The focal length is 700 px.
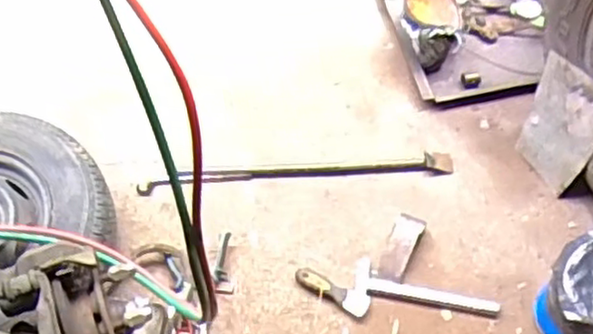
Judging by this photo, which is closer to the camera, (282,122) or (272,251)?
(272,251)

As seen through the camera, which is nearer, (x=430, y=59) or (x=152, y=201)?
(x=152, y=201)

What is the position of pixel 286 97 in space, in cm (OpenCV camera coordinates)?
(-2.3, -16.0, 162.2)

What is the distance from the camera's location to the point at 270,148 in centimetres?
155.4

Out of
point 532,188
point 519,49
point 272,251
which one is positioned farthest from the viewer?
point 519,49

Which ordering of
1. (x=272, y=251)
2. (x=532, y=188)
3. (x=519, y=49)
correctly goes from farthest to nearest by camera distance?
1. (x=519, y=49)
2. (x=532, y=188)
3. (x=272, y=251)

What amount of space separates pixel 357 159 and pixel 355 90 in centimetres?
20.1

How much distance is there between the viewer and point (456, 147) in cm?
160.7

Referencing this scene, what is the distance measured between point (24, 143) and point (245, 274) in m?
0.50

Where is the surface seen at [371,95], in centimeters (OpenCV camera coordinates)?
(17.9, -17.1, 166.5)

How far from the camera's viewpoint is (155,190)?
147.4 cm

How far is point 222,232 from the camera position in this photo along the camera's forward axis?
1423 mm

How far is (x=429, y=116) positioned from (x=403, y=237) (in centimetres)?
33.8

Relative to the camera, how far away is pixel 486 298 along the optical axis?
1.40 metres

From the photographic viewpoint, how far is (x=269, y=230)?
1.45 m

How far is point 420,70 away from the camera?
172.2 centimetres

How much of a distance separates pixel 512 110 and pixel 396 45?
32.3 cm

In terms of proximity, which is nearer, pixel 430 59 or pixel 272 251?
pixel 272 251

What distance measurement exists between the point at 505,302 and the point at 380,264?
0.850ft

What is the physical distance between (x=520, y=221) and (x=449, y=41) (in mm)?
470

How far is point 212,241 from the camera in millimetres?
1415

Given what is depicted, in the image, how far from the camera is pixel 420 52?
169.9 centimetres

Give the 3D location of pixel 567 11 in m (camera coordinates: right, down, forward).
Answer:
(0.564, -0.324, 1.464)
